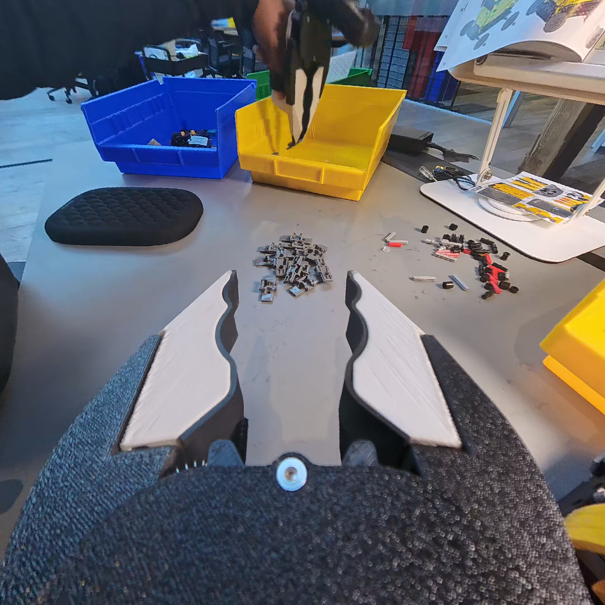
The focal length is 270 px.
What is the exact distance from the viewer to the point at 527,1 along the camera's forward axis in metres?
0.278

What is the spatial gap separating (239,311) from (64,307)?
0.168 meters

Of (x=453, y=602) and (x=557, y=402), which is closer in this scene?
(x=453, y=602)

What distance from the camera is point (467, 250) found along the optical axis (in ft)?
1.101

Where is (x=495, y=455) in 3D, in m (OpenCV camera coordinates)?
(0.041, 0.033, 0.060)

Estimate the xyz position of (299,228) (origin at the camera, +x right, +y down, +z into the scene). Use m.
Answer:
(-0.005, -0.100, 0.363)

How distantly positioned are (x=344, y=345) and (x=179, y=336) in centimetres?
16.8

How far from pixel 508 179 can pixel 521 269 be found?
10.75 inches

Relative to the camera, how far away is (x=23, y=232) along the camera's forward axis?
1504mm

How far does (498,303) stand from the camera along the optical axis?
0.910ft

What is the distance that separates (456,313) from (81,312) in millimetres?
359

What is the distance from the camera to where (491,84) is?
33.3cm

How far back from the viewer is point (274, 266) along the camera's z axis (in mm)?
305

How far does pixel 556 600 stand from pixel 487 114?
4951mm

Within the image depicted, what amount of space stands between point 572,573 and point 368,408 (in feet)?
0.129

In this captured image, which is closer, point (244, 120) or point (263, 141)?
point (244, 120)

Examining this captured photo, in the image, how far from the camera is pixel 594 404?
205 mm

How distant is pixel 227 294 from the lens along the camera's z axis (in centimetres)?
11.4

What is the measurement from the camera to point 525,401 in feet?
0.681

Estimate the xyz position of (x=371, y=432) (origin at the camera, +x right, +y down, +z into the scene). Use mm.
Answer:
(17, 33, 70)

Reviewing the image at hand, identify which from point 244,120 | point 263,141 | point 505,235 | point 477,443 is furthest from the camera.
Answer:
point 263,141

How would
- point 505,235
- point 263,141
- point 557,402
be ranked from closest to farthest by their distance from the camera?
point 557,402 → point 505,235 → point 263,141

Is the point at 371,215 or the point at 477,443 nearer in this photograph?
the point at 477,443
